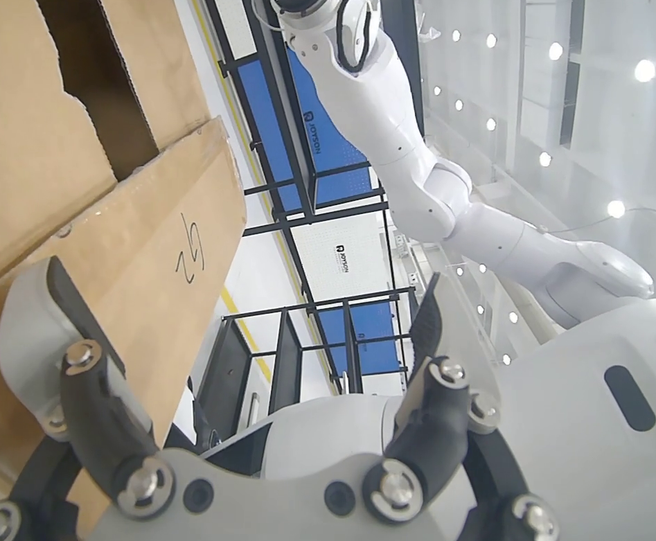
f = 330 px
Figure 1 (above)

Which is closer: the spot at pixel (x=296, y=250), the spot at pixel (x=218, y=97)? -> Pretty sure it's the spot at pixel (x=218, y=97).
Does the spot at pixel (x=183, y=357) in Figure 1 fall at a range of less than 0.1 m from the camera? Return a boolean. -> False
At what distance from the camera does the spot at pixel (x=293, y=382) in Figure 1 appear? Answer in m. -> Looks like 1.66 m.
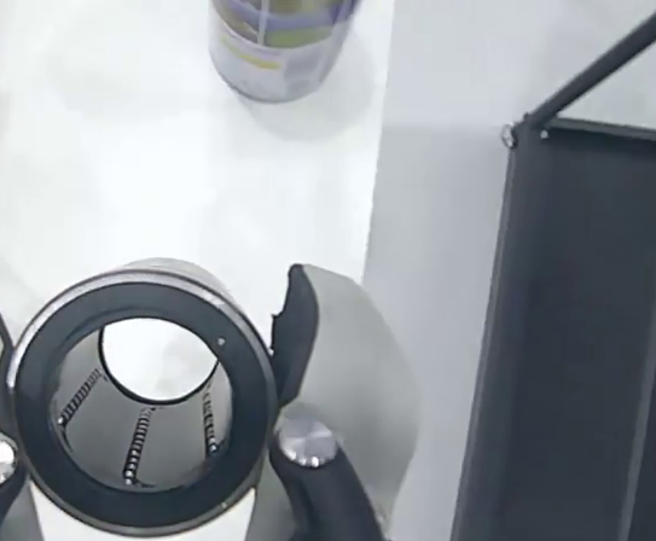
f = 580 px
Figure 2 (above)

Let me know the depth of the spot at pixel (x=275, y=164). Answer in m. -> It's about 0.30 m away.
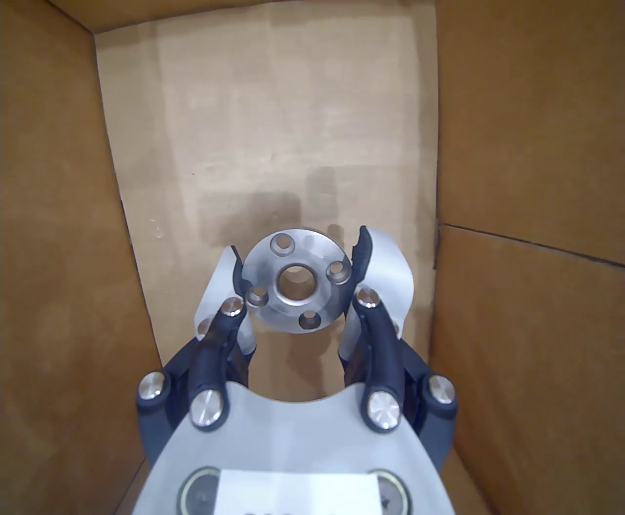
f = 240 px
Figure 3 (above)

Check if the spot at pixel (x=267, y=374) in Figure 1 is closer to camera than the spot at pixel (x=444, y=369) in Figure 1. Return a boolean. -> False
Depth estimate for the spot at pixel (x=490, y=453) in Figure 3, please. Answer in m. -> I'd estimate 0.12 m.
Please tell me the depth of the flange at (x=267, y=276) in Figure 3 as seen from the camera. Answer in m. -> Around 0.11 m.
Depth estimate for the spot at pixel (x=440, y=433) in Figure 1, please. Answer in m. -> Maybe 0.07 m.
